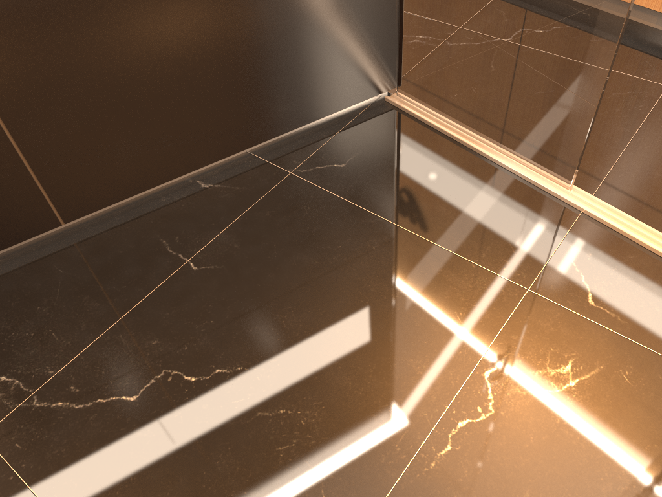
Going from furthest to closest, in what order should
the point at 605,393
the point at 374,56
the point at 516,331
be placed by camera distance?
1. the point at 374,56
2. the point at 516,331
3. the point at 605,393

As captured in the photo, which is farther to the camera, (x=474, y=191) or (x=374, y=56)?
(x=374, y=56)

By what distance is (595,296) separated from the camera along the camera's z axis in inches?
70.1

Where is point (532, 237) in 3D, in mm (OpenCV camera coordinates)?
(687, -39, 1956)

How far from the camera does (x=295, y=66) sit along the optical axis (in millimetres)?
2163

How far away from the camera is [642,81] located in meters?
2.50

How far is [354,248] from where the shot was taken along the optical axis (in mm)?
1981

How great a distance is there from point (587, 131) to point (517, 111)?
27cm

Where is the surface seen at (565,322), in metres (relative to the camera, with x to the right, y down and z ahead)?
(0.71, 0.22, 1.73)

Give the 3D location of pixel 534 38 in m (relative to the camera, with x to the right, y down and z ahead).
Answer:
(0.65, -0.67, 1.84)

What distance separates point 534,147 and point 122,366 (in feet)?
5.21

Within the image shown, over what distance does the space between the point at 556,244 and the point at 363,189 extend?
0.71 m

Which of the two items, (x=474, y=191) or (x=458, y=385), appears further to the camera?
(x=474, y=191)

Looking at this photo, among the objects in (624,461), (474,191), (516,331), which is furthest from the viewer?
(474,191)

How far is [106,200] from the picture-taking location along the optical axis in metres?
2.11

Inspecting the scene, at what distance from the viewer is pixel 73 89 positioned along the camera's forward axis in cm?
179

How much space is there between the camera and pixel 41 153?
1.87 m

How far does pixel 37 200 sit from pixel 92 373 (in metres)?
0.66

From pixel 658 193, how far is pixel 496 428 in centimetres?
113

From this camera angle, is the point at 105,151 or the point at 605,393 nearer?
the point at 605,393

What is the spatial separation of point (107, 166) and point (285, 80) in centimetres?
72

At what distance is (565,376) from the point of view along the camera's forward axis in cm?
161

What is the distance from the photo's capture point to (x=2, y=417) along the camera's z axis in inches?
65.0
